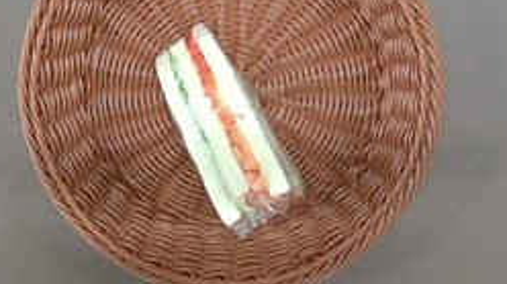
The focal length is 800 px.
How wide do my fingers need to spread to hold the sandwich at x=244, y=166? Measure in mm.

Roughly 53 mm.

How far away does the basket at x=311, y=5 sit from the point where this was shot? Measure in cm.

Roughly 57.4 cm.

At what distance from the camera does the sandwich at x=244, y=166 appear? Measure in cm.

Roughly 49.9 cm.

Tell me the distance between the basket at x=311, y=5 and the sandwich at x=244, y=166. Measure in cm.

Roughly 14.6 cm.

